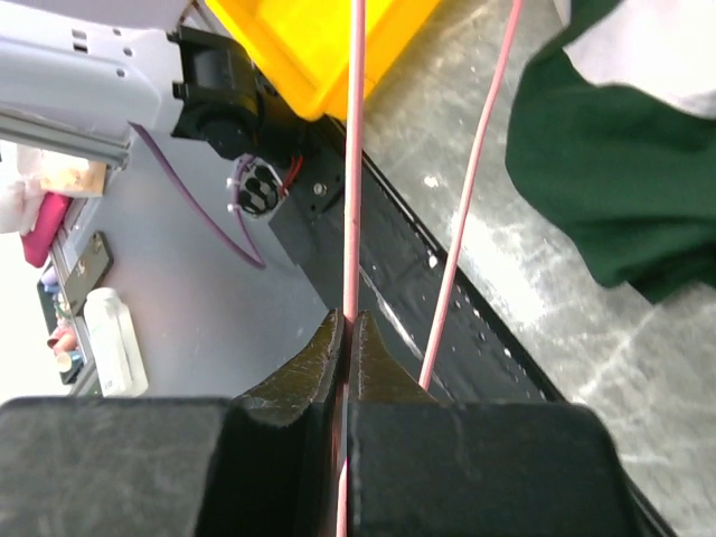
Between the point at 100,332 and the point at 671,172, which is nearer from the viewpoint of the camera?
the point at 671,172

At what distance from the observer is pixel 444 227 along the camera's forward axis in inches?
14.82

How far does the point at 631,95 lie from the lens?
242 millimetres

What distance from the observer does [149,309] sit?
2.032 ft

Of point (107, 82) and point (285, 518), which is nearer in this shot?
point (285, 518)

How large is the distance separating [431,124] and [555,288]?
0.18 meters

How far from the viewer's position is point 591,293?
0.31 meters

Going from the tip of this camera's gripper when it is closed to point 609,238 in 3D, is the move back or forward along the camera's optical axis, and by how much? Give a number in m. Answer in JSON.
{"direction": "forward", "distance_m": 0.096}

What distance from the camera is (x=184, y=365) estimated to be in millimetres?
566

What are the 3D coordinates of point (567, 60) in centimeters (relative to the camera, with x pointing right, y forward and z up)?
(13.1, 28.5, 13.4)

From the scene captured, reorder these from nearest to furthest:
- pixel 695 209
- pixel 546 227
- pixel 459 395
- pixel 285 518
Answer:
pixel 285 518 < pixel 695 209 < pixel 546 227 < pixel 459 395

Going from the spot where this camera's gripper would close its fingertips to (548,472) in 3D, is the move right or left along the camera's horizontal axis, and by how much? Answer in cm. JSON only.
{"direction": "right", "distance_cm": 1.8}

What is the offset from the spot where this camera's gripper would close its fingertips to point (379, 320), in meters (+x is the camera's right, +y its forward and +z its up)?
(0.017, 0.252, -0.031)

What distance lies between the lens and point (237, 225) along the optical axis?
521 mm

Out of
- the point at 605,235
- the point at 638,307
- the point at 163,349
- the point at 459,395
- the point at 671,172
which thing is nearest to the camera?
the point at 671,172

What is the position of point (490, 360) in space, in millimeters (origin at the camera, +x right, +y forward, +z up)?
(97, 345, -74)

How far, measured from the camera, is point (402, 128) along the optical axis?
406mm

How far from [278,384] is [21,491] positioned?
0.180 feet

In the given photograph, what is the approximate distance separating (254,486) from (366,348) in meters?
0.07

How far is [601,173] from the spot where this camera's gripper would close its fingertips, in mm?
181

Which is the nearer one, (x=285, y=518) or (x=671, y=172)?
(x=285, y=518)

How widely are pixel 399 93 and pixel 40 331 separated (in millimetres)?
2634

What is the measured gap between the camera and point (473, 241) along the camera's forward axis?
0.36 meters

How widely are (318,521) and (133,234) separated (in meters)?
0.68

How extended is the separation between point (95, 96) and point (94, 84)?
11 millimetres

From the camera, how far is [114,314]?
2.067ft

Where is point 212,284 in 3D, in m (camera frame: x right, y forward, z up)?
(-0.191, 0.543, -0.023)
